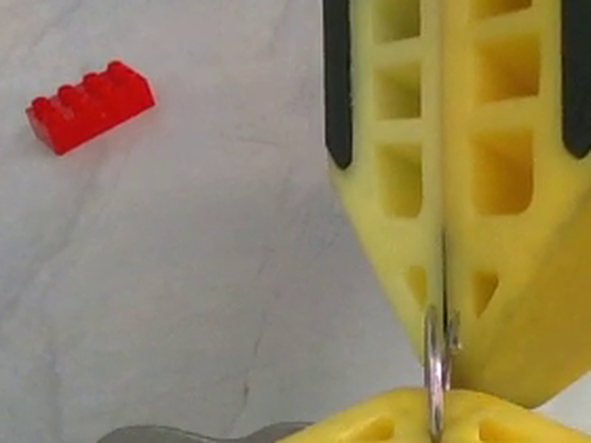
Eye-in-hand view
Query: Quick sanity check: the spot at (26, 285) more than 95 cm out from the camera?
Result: No.
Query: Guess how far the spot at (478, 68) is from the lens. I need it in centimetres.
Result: 10.0 cm.
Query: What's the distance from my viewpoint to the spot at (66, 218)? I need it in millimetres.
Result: 451 mm.
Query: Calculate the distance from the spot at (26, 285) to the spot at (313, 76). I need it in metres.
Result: 0.202 m.
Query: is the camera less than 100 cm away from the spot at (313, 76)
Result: Yes.
